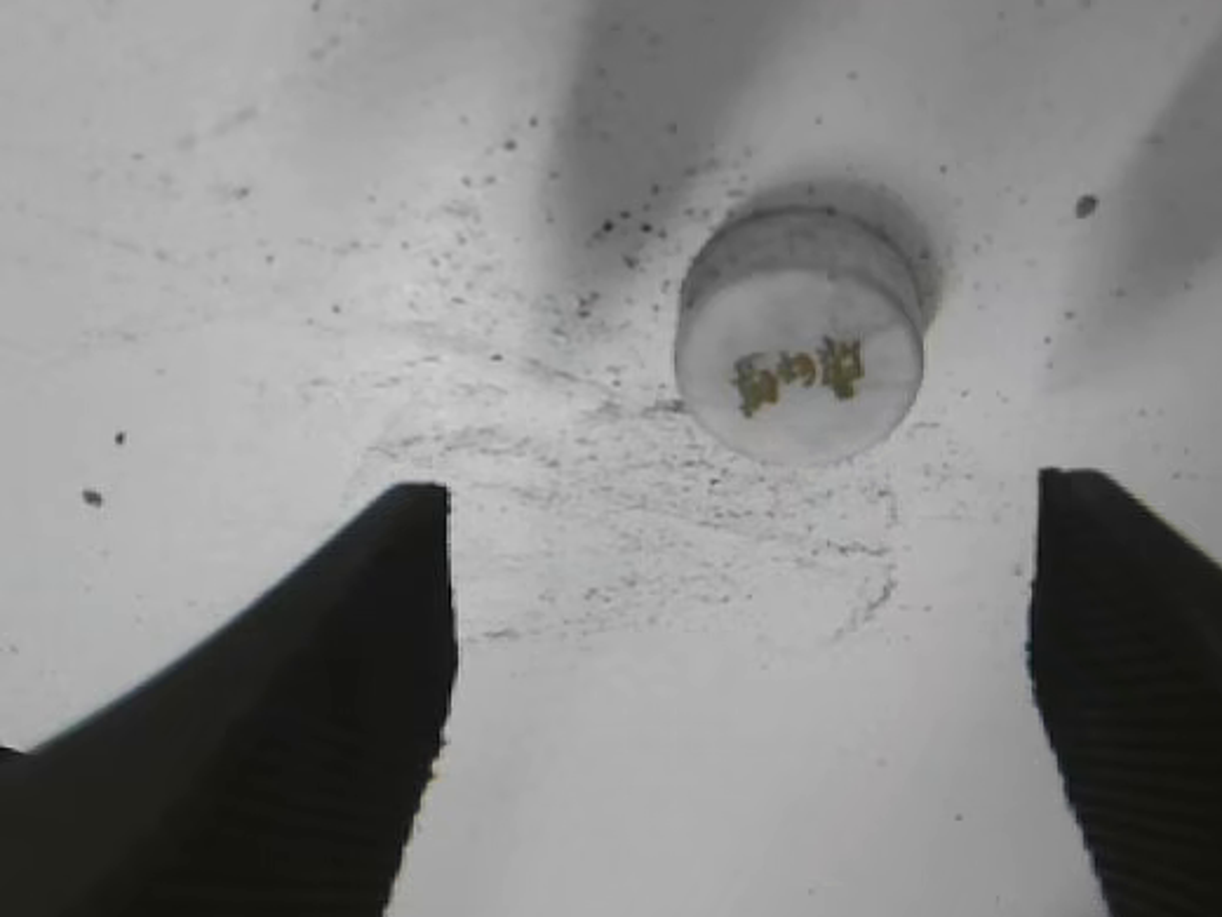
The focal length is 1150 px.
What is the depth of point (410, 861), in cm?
20.8
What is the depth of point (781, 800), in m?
0.190
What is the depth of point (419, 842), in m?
0.205
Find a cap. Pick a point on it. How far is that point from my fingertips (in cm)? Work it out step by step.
Where the fingertips would meet: at (746, 567), depth ~ 12.1 cm
Cap: at (800, 332), depth ~ 12.7 cm
Forward = object depth - fingertip depth = 12.7 - 12.1 = 0.6 cm
Right of the fingertips ~ 0.6 cm
Down from the fingertips ~ -2.5 cm
Straight-line distance = sqrt(forward**2 + right**2 + down**2) = sqrt(0.6**2 + 0.6**2 + (-2.5)**2) = 2.6 cm
